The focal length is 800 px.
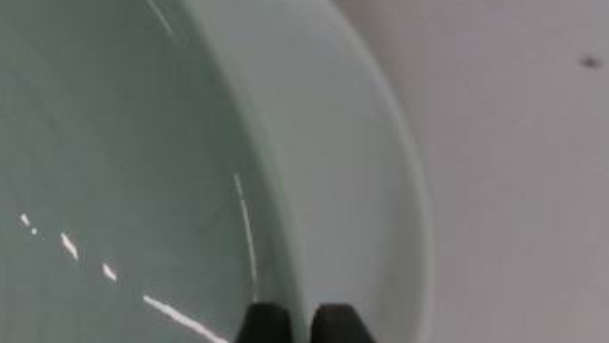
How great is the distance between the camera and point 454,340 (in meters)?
0.218

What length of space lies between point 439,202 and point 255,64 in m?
0.062

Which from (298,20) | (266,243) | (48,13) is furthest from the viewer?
(298,20)

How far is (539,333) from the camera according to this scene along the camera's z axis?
0.213 m

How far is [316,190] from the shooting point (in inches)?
7.67

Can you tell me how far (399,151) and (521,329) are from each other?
6.0 cm

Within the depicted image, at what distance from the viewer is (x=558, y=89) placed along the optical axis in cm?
20.5

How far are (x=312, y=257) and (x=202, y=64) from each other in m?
0.054

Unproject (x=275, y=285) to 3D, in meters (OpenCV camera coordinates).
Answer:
(-0.007, 0.026, 0.181)

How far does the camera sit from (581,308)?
8.29 inches

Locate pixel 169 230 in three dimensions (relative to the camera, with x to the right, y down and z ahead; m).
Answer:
(-0.025, 0.011, 0.147)

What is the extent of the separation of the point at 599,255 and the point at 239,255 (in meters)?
0.101

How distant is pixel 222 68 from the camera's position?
0.181m

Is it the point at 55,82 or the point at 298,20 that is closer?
the point at 55,82

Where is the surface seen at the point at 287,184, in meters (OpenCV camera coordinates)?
(-0.004, 0.003, 0.194)

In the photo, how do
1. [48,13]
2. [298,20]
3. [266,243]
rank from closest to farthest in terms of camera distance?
1. [48,13]
2. [266,243]
3. [298,20]

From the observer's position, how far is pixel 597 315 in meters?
0.210

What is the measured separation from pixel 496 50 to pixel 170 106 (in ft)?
0.323

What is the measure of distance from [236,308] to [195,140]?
32 millimetres

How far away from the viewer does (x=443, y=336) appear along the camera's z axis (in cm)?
21.9

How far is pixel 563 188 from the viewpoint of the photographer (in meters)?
0.209

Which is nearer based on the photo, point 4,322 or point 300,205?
point 4,322

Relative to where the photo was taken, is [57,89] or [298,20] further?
[298,20]
